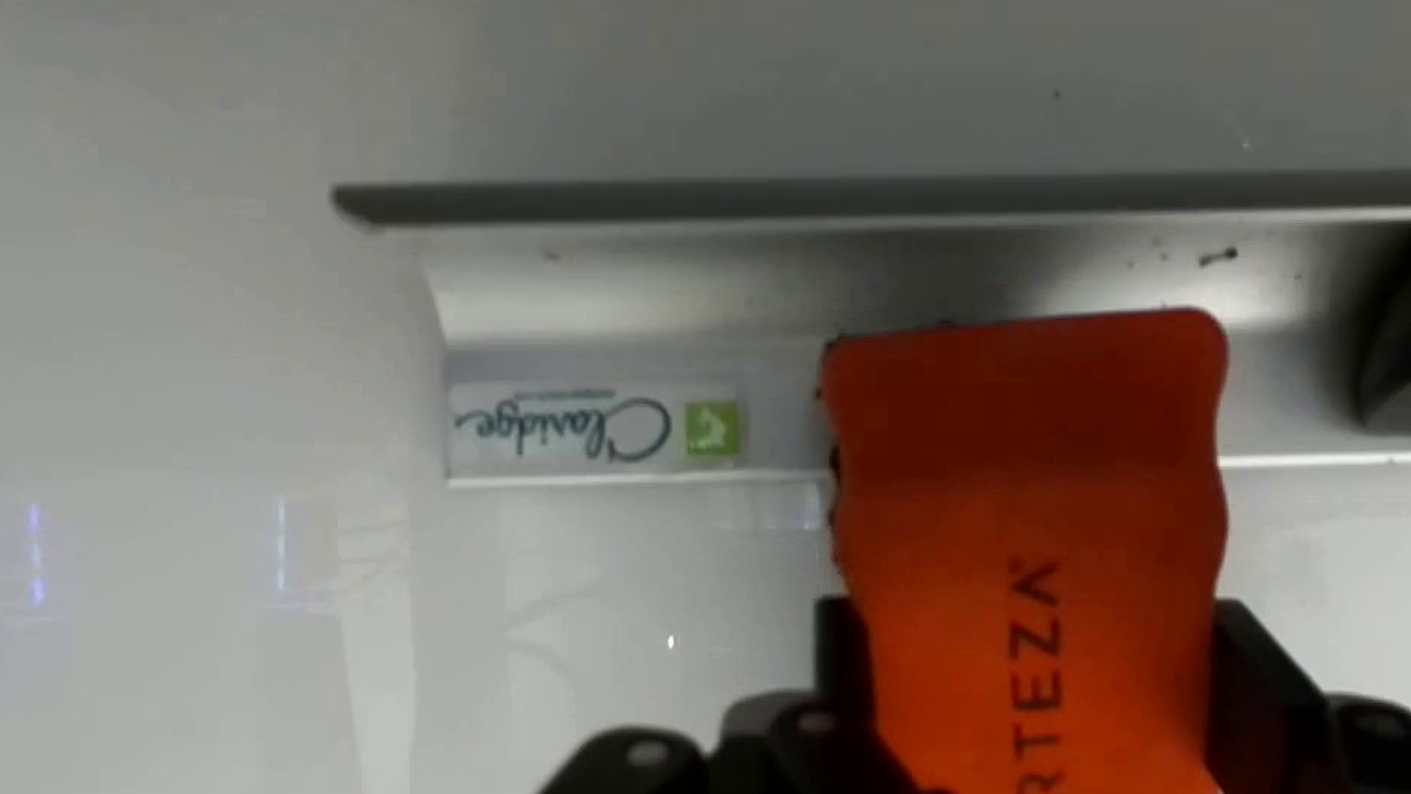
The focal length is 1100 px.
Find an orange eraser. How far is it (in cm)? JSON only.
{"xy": [1032, 495], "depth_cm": 14.8}
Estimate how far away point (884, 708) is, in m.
0.153
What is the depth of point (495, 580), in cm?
20.7
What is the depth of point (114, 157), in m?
0.192
